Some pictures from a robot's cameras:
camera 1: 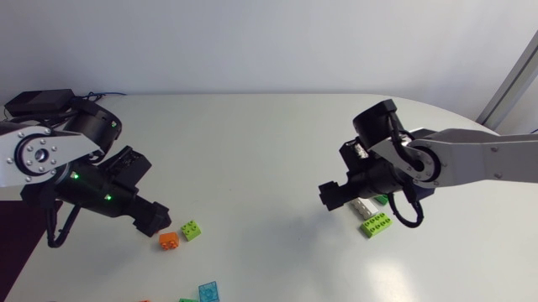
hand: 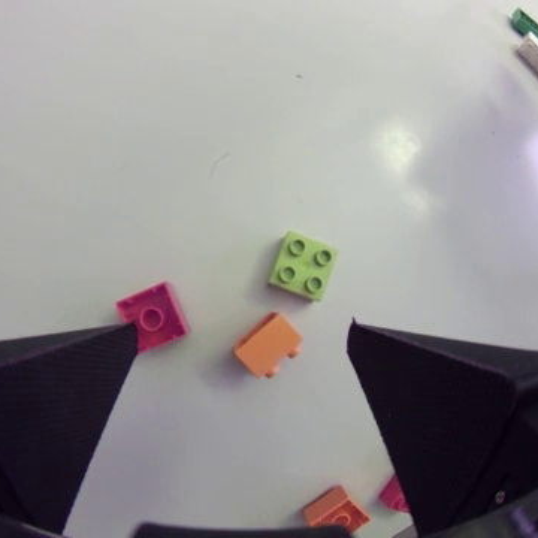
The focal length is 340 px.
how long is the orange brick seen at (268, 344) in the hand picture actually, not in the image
The longest side of the orange brick seen at (268, 344) in the hand picture is approximately 3.3 centimetres.
